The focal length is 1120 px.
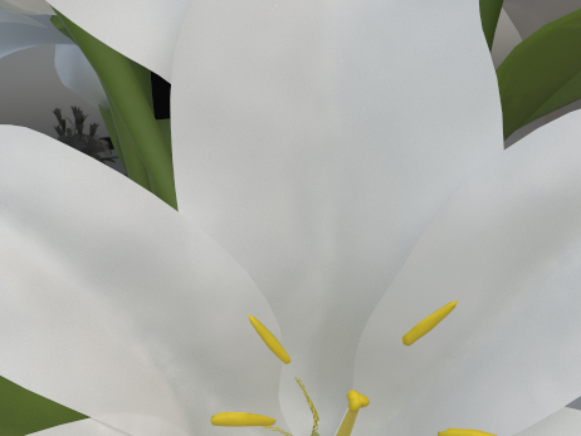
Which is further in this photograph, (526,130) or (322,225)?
(526,130)

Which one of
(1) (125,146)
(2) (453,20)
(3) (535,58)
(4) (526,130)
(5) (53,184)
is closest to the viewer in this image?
(5) (53,184)

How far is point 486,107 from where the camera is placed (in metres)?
0.24

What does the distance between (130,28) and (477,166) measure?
0.29 ft

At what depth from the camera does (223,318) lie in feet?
0.77

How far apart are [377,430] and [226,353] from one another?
0.05 metres

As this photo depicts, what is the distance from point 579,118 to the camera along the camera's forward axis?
0.22m

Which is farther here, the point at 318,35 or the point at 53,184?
the point at 318,35

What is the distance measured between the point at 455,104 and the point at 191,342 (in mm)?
76

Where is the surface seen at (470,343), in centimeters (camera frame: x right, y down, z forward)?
(4, 3, 24)

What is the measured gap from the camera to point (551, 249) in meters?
0.22

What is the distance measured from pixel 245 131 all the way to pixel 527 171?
6 centimetres

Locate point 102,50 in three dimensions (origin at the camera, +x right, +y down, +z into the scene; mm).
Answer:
(-50, -45, 299)

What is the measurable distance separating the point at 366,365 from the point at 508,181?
6 cm

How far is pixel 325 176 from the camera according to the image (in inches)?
9.8

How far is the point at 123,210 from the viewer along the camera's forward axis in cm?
22

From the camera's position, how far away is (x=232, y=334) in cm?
24

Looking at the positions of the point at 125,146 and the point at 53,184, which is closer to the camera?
the point at 53,184

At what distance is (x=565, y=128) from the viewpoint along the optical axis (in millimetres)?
222

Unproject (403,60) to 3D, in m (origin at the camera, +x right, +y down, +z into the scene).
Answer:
(0.02, -0.03, 0.24)

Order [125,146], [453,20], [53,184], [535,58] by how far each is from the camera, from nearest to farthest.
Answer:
[53,184]
[453,20]
[535,58]
[125,146]

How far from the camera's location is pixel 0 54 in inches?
17.8
